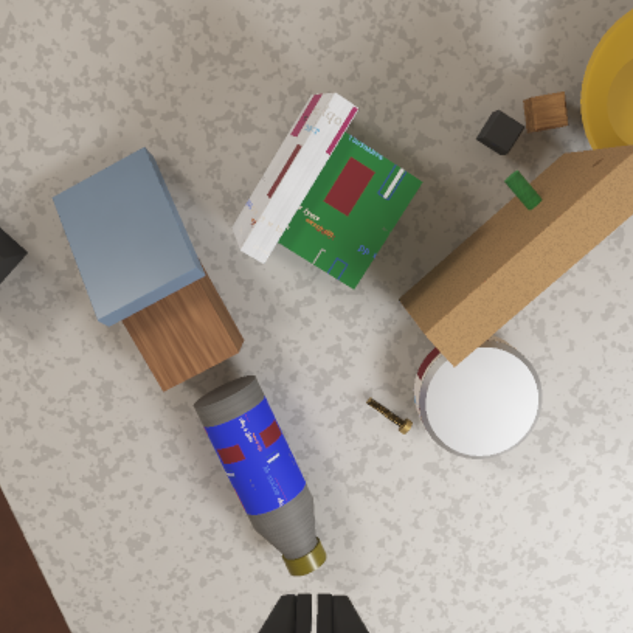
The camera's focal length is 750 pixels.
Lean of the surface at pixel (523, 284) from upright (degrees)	90
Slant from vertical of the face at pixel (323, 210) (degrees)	90
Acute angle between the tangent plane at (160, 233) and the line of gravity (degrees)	61
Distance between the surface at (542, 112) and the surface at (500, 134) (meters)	0.030
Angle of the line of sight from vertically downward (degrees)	10
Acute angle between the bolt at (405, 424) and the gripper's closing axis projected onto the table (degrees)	36
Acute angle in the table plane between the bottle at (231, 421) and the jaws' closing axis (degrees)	66
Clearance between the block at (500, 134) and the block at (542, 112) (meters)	0.006
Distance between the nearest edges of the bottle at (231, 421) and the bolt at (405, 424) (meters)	0.063
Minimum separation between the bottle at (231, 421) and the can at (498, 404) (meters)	0.093
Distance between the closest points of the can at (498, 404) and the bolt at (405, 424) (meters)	0.006
